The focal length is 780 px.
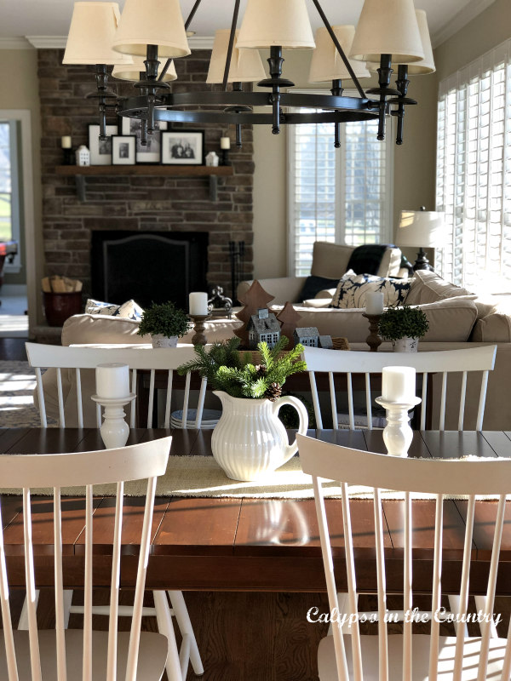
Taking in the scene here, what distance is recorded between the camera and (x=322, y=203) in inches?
312

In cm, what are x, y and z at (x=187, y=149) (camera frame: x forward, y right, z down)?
(769, -67, -188)

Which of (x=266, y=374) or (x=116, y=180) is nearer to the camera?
(x=266, y=374)

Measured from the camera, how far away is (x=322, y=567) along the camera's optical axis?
1.44 m

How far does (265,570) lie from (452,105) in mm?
6112

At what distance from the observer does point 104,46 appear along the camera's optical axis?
89.7 inches

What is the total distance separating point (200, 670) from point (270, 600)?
51 cm

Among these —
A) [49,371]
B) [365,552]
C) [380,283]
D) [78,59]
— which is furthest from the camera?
[380,283]

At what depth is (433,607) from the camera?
1221 millimetres

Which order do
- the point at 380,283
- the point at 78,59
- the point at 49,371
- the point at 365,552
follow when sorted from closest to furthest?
the point at 365,552
the point at 78,59
the point at 49,371
the point at 380,283

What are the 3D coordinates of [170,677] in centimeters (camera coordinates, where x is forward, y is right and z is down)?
(165, -18, 71)

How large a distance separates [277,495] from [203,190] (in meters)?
6.37

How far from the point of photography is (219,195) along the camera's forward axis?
780 cm

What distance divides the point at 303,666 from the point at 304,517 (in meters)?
0.90

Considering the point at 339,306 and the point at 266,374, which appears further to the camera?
the point at 339,306

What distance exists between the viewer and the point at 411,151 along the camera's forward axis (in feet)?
25.6

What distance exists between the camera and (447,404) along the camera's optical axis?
11.8 feet

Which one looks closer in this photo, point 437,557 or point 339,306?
point 437,557

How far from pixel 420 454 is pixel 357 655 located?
0.79 metres

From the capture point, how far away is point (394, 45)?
76.1 inches

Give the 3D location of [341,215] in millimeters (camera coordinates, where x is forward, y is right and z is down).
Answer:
(7969, 883, -1275)

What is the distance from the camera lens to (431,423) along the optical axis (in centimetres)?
330

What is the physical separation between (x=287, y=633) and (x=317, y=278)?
16.4ft
